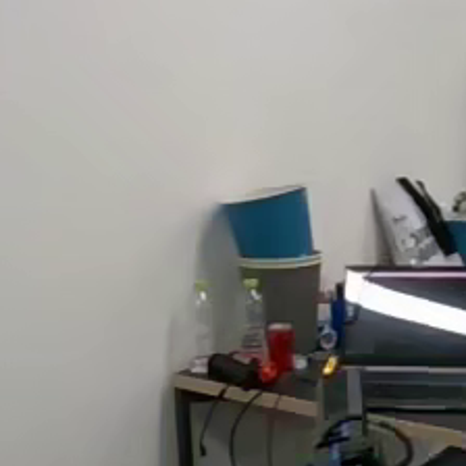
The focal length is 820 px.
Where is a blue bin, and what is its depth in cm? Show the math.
Position in the image: (275, 221)
Opposite edges: (232, 229), (308, 220)
Span in pixels = √((308 - 232)² + (229 - 220)²) = 77 px
Real span ≈ 17.6 cm
Distance = focal length × real span / span in pixels = 820 × 17.6 / 77 = 187.4 cm
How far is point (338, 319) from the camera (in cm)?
189.8
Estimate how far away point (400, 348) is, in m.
1.78
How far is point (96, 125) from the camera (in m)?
1.60
